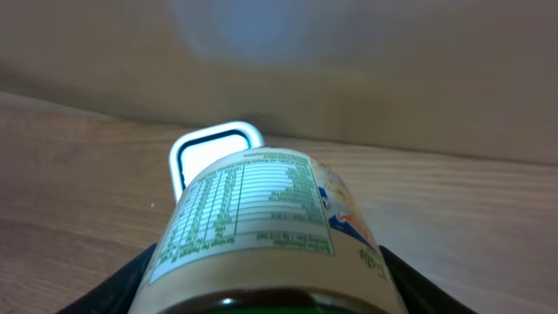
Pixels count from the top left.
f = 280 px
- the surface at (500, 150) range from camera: 278mm.
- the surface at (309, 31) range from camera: 211mm.
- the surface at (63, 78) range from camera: 392mm.
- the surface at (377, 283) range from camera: 63mm.
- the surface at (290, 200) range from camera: 76mm.
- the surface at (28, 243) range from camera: 347mm.
